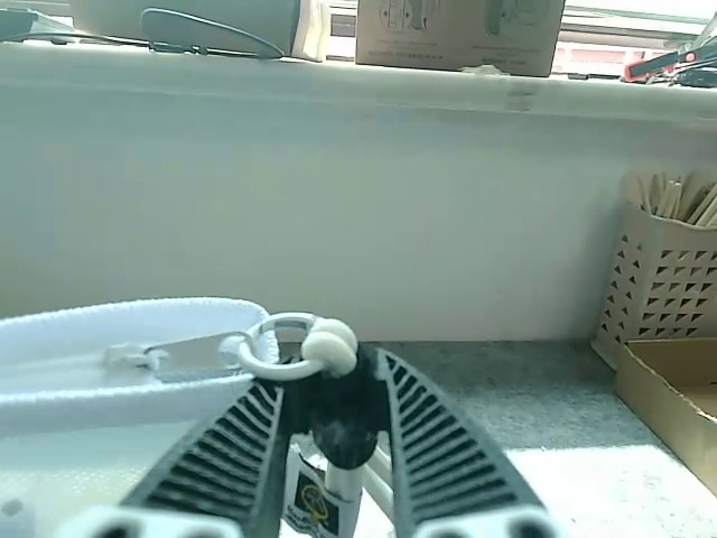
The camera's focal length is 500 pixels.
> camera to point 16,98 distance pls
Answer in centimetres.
38.5
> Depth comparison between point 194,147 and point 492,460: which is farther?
point 194,147
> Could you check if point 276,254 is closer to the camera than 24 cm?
no
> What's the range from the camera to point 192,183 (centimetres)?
43.5
